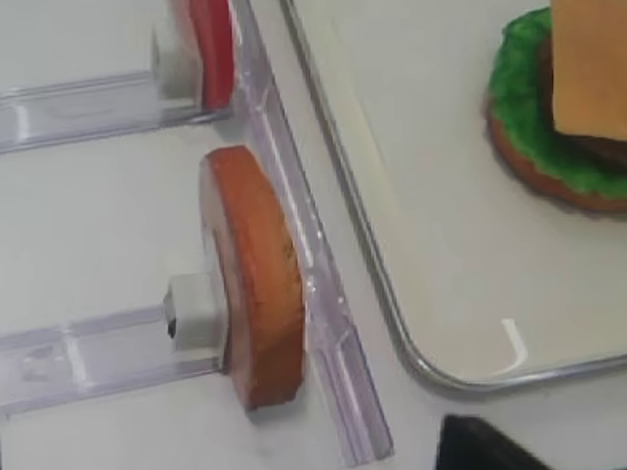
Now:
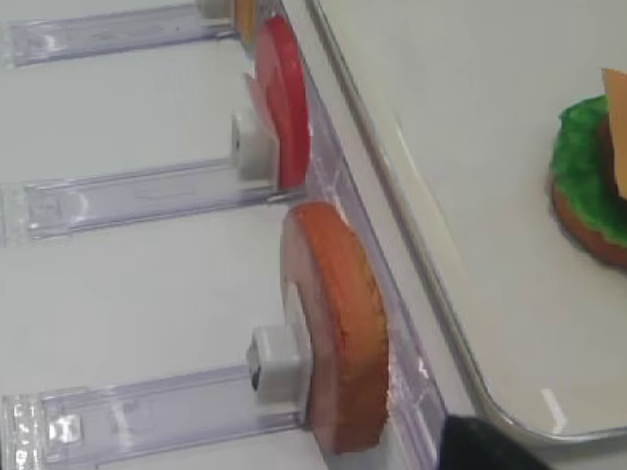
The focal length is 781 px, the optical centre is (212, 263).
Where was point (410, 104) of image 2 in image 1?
[347, 10]
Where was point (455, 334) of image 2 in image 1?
[379, 272]
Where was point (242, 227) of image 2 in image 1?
[163, 152]
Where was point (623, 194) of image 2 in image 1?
[558, 127]
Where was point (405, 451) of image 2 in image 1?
[323, 392]
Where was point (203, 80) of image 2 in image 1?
out of view
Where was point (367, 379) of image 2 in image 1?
[280, 349]
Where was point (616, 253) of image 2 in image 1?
[547, 183]
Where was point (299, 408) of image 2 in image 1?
[218, 354]
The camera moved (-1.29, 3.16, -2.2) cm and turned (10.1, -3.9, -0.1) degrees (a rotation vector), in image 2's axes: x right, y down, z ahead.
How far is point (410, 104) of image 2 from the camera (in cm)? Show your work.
Match in image 1: (347, 10)
Lens distortion: small
With the camera's turn undone = (347, 10) rotated by (-10.1, 3.9, 0.1) degrees = (396, 153)
Shift in y = 153 − 104 = 49 px
Pixels from centre = 153 − 263 = -110 px
Depth = (focal length × move down − pixels from centre × move ahead) ÷ shift = (781 × 3.16 − (-110) × (-2.2)) ÷ 49 = (2467.96 − 242) ÷ 49 = 2225.96 ÷ 49 = 45.4 cm
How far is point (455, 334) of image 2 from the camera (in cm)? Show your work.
Match in image 1: (379, 272)
Lens distortion: small
With the camera's turn undone = (379, 272) rotated by (-10.1, 3.9, 0.1) degrees = (439, 413)
Shift in y = 413 − 334 = 79 px
Pixels from centre = 413 − 263 = 150 px
Depth = (focal length × move down − pixels from centre × move ahead) ÷ shift = (781 × 3.16 − 150 × (-2.2)) ÷ 79 = (2467.96 − (-330)) ÷ 79 = 2797.96 ÷ 79 = 35.4 cm
